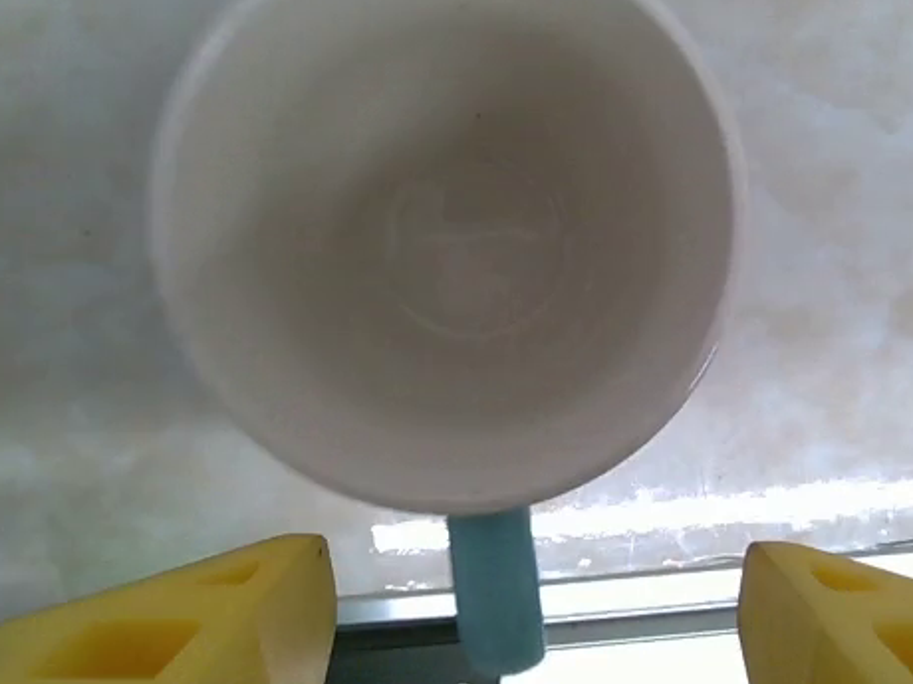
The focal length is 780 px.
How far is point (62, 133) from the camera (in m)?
0.206
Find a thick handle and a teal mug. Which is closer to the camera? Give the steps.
Thick handle: at (493, 544), depth ≈ 11.5 cm
Teal mug: at (449, 167), depth ≈ 20.1 cm
Depths: 11.5 < 20.1
Closer: thick handle
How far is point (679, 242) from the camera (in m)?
0.124
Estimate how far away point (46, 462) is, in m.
0.207
